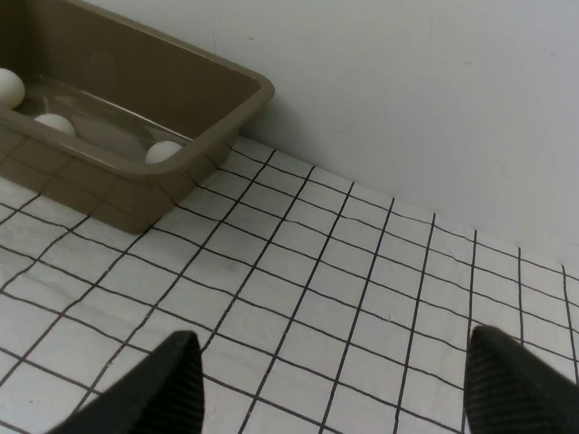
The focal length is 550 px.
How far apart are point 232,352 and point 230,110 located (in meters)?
0.273

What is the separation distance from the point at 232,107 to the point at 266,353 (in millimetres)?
275

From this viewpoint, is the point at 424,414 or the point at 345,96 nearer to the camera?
the point at 424,414

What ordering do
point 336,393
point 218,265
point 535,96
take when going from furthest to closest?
point 535,96
point 218,265
point 336,393

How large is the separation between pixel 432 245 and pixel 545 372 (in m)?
0.476

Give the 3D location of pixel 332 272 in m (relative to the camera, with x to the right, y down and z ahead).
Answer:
(0.038, 0.050, 0.487)

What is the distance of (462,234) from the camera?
584 mm

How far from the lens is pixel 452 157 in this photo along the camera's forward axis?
0.559 m

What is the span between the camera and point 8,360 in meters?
0.352

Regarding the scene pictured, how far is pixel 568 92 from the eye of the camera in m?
0.487

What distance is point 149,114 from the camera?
1.977ft

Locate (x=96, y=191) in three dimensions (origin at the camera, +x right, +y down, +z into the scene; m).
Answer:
(-0.150, -0.020, 0.437)

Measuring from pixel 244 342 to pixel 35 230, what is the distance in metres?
0.191

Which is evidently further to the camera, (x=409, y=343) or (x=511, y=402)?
(x=409, y=343)

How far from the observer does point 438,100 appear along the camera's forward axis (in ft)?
1.745

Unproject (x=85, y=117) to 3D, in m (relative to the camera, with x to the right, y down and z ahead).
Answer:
(-0.213, -0.104, 0.589)

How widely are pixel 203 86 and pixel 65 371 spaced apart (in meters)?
0.319

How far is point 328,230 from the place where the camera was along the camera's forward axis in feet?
1.752

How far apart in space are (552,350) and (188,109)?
425mm

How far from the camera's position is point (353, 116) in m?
0.573

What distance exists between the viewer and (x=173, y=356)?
10.1 cm

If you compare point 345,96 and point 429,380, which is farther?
point 345,96

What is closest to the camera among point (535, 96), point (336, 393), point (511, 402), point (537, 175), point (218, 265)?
point (511, 402)
